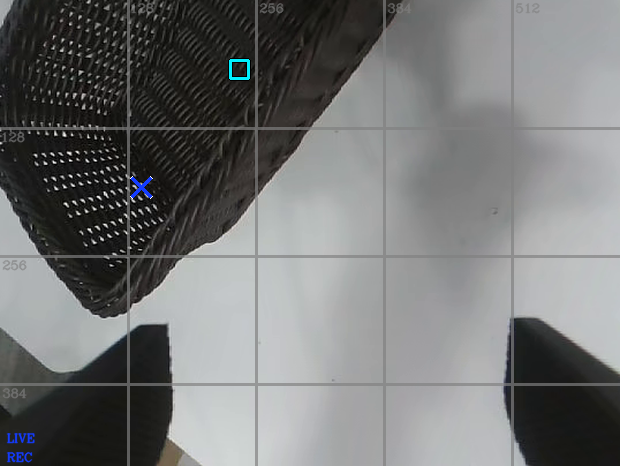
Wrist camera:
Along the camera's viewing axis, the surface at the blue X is 389 millimeters out.
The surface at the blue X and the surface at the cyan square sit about 100 millimeters from each other.
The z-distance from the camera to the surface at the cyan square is 372 millimeters.
